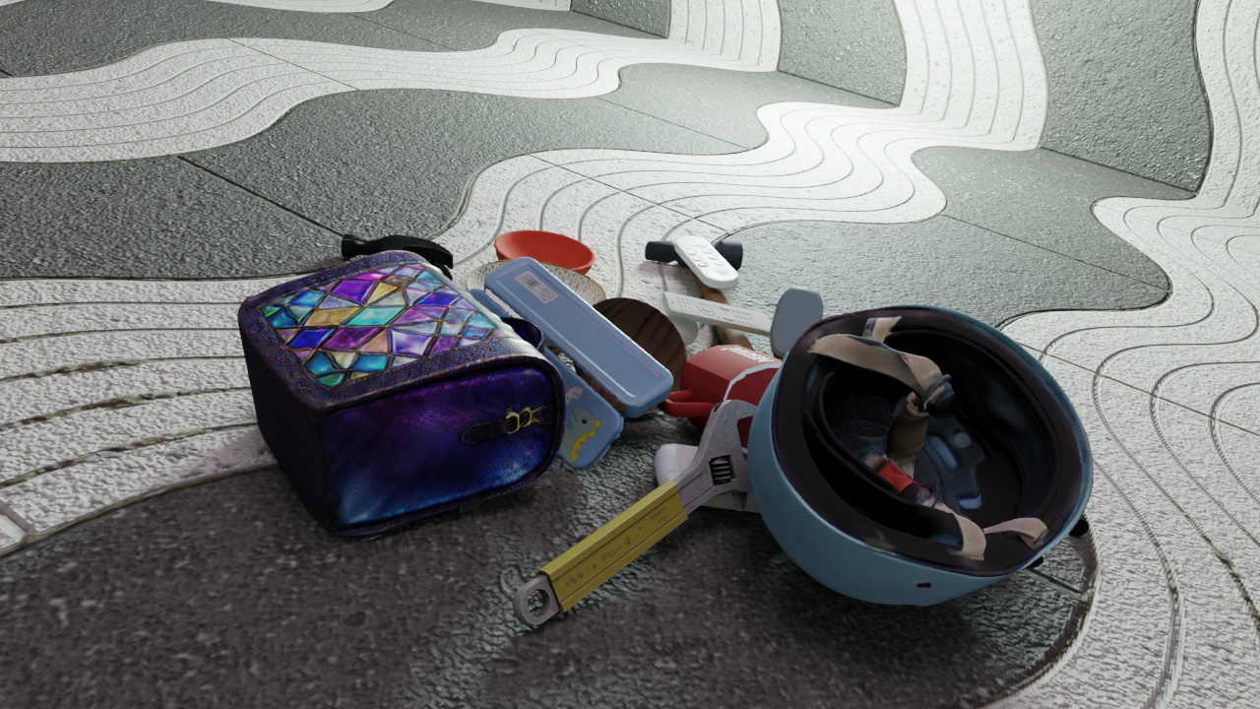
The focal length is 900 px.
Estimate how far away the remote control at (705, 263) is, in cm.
112.4
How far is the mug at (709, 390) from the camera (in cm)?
80.1
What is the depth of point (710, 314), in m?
0.970
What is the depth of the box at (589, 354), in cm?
79.9
